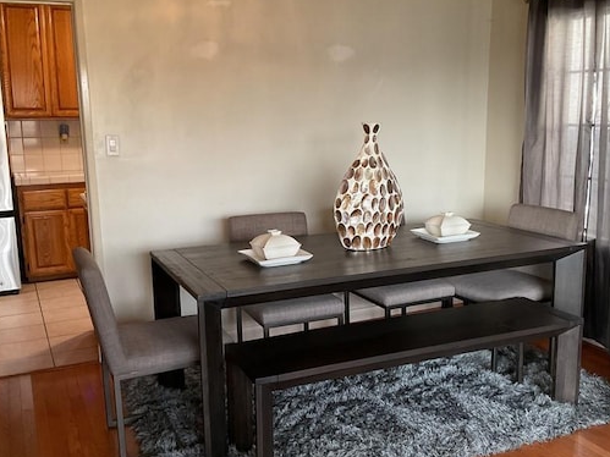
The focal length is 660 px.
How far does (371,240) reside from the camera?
2982mm

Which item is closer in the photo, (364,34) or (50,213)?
(364,34)

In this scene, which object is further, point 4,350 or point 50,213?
point 50,213

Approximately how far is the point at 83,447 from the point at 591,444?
2.09 metres

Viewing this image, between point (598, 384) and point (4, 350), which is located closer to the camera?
point (598, 384)

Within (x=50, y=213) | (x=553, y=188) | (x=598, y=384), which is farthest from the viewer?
(x=50, y=213)

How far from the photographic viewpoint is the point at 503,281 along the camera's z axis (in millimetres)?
3434

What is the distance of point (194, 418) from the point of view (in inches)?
113

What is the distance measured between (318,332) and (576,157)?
6.15 feet

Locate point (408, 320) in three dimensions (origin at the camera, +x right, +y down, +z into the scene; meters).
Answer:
(0.47, 0.41, 2.92)

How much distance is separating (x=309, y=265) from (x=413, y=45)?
208 cm

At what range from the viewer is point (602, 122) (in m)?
3.43

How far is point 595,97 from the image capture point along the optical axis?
136 inches

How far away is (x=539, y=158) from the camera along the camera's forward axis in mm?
3874

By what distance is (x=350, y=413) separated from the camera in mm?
2899

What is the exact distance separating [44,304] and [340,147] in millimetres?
2545

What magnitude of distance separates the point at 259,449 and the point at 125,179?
1817 mm

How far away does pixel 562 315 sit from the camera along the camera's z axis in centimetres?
292

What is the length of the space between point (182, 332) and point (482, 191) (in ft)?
8.60

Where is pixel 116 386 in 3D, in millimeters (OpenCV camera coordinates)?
(-710, 598, 2495)

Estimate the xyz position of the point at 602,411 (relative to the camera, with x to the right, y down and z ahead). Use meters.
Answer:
(1.33, 0.82, 2.89)

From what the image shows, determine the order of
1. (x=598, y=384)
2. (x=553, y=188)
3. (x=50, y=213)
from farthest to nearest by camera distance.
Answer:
(x=50, y=213) → (x=553, y=188) → (x=598, y=384)

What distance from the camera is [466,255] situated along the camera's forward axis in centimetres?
286
